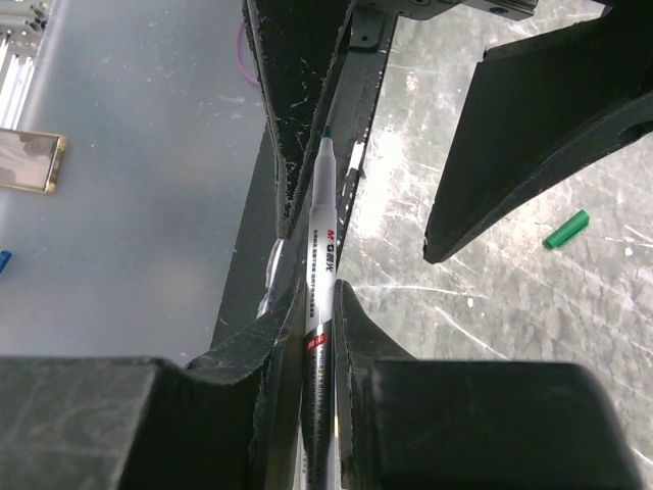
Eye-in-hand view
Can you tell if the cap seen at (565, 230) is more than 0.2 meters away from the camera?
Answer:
yes
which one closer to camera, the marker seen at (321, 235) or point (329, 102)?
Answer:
point (329, 102)
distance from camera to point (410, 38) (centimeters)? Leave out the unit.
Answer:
43.1
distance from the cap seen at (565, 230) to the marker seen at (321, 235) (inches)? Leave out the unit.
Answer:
12.0
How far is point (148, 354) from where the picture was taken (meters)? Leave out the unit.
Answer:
0.454
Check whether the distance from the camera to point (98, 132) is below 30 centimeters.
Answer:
no
